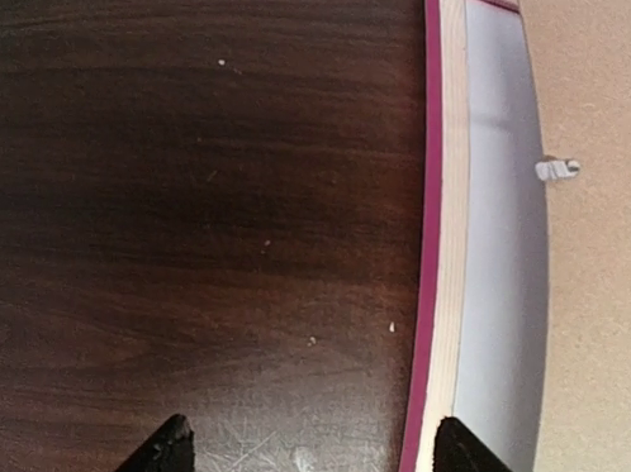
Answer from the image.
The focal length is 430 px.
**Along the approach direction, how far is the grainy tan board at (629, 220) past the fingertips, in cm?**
approx. 7.7 centimetres

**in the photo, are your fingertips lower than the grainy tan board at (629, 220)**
yes

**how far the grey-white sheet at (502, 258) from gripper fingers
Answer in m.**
approx. 0.157 metres

